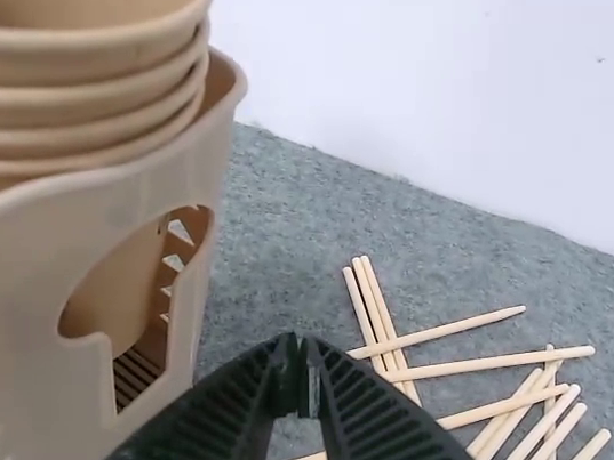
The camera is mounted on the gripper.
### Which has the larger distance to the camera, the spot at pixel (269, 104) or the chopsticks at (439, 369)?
Comparing how far the spot at pixel (269, 104) and the chopsticks at (439, 369) are from the camera, the farther is the spot at pixel (269, 104).

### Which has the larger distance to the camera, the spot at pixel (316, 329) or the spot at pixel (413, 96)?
Comparing how far the spot at pixel (316, 329) and the spot at pixel (413, 96) are from the camera, the farther is the spot at pixel (413, 96).

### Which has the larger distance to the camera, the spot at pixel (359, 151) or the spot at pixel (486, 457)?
Comparing how far the spot at pixel (359, 151) and the spot at pixel (486, 457) are from the camera, the farther is the spot at pixel (359, 151).

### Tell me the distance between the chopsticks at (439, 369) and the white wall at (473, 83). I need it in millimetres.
distance from the chopsticks at (439, 369) to the white wall at (473, 83) is roughly 206 millimetres

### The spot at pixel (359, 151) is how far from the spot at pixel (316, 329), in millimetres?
Measured in 3D, the distance from the spot at pixel (316, 329) to the spot at pixel (359, 151) is 182 millimetres.

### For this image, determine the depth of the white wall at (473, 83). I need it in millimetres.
The z-distance from the camera to the white wall at (473, 83) is 371 millimetres.

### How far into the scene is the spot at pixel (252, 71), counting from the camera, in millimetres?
Seen from the camera, the spot at pixel (252, 71) lies at a depth of 402 millimetres.

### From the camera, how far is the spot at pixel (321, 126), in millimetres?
The z-distance from the camera to the spot at pixel (321, 126) is 414 millimetres.

